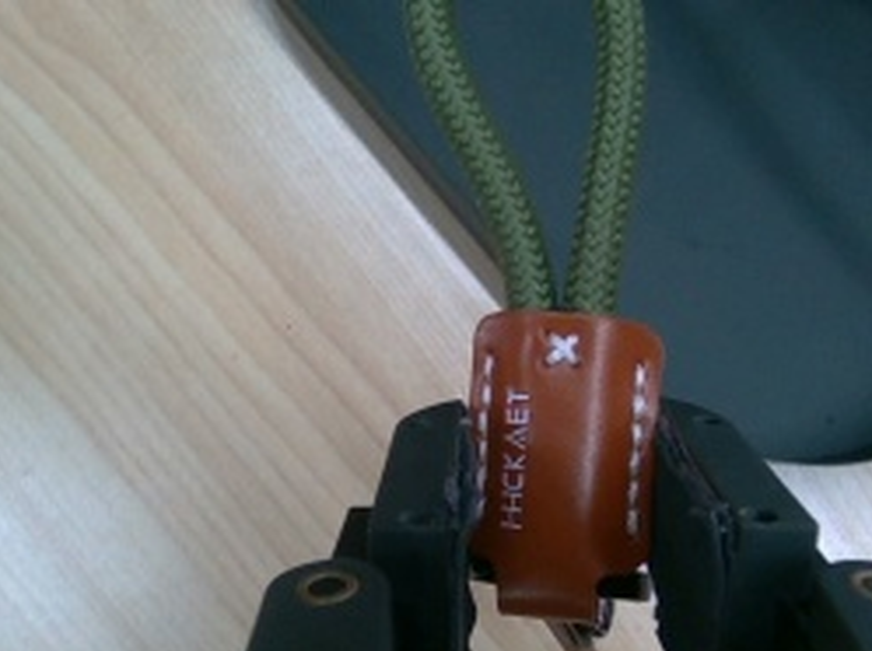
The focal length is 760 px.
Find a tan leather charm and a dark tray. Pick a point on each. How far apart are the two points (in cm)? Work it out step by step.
Tan leather charm: at (569, 365), depth ~ 9.2 cm
Dark tray: at (866, 218), depth ~ 23.2 cm
Offset in the image plane ~ 11.9 cm
Depth offset = 23.2 - 9.2 = 14.0 cm
Distance = sqrt(offset in the image plane**2 + depth offset**2) = sqrt(11.9**2 + 14.0**2) = 18.4 cm
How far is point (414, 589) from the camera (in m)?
0.076
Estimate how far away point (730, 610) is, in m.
0.076
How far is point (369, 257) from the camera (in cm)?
23.3
